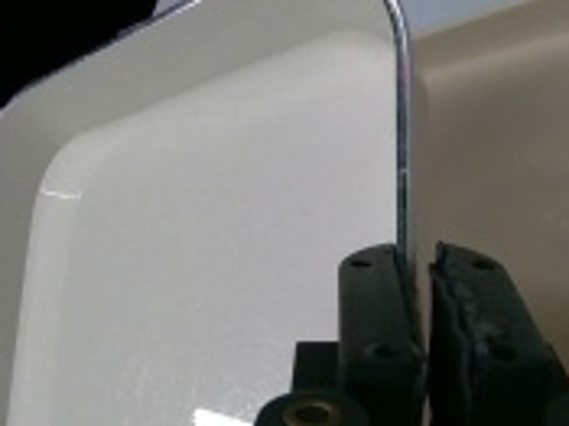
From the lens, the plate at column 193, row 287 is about 17.3 cm away.
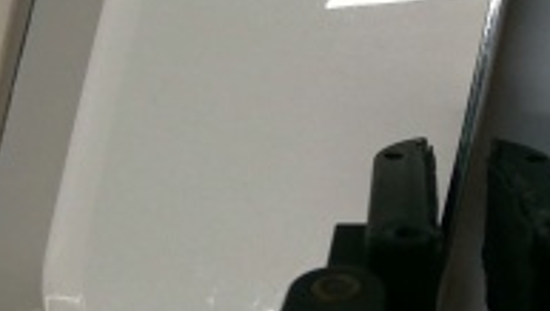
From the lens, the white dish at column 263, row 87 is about 15.9 cm away.
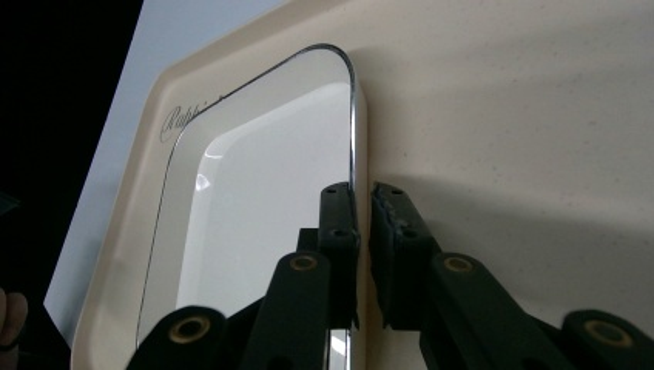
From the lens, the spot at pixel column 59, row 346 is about 35.2 cm away.
